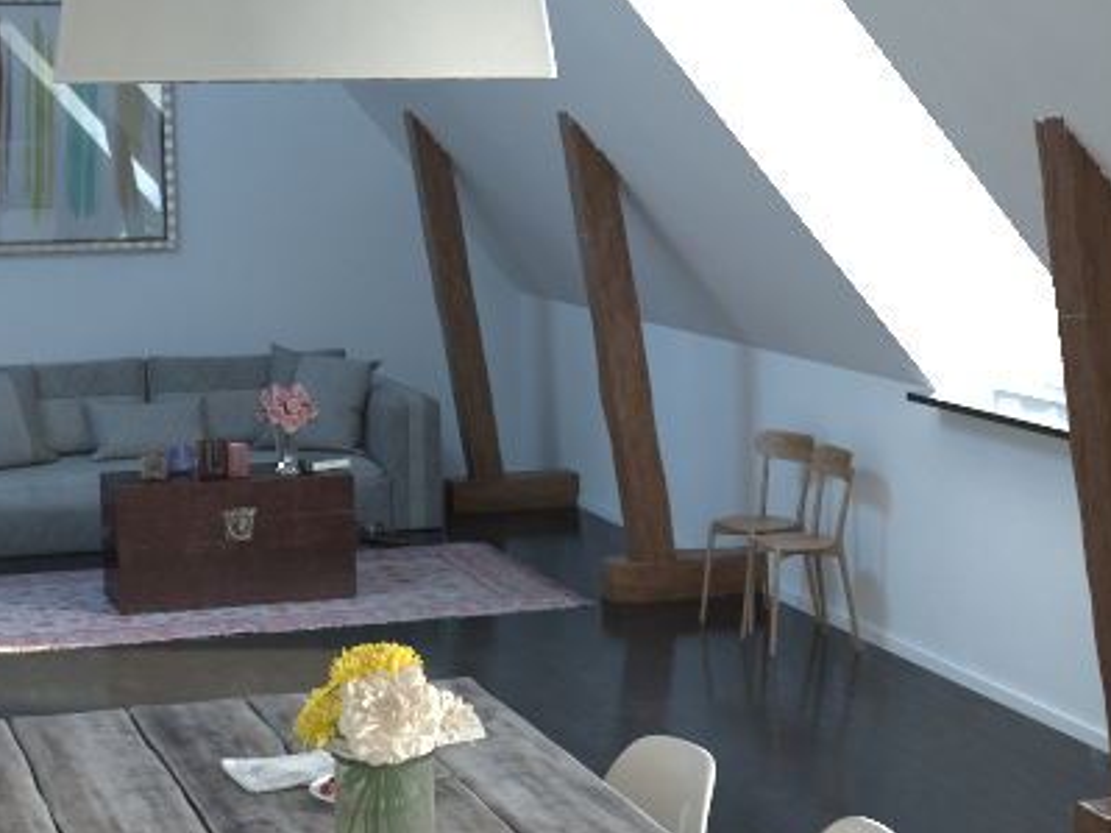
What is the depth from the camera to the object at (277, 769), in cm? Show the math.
Edge pixels: (224, 771), (333, 762)
Real span across the line of sight ≈ 18.9 cm
Span in pixels = √((333 − 224)² + (771 − 762)²) = 109 px
Focal length ≈ 2470 px
Depth = focal length × real span ÷ span in pixels = 2470 × 18.9 ÷ 109 = 428.3 cm
